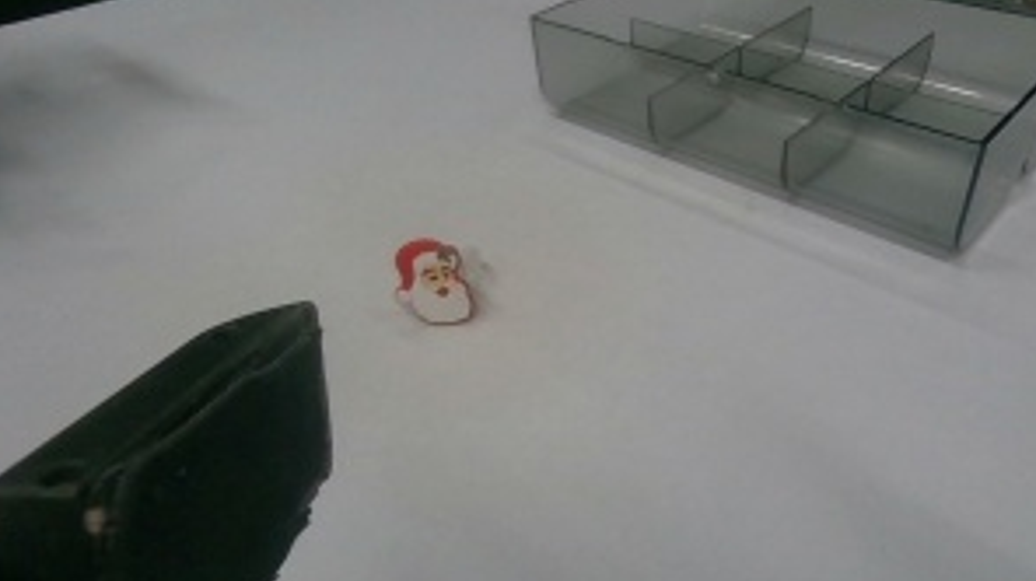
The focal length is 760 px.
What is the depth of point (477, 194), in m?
0.289
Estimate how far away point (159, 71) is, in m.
0.397
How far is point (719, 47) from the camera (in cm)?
36.7
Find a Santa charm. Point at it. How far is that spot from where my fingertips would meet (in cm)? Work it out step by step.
Where the fingertips would meet: pixel (678, 334), depth ≈ 11.2 cm
Santa charm: pixel (435, 299), depth ≈ 22.4 cm
Ahead = object depth - fingertip depth = 22.4 - 11.2 = 11.2 cm
Right of the fingertips ≈ -6.3 cm
Down from the fingertips ≈ -0.4 cm
Distance = √(ahead² + right² + down²) = √(11.2² + (-6.3)² + (-0.4)²) = 12.9 cm
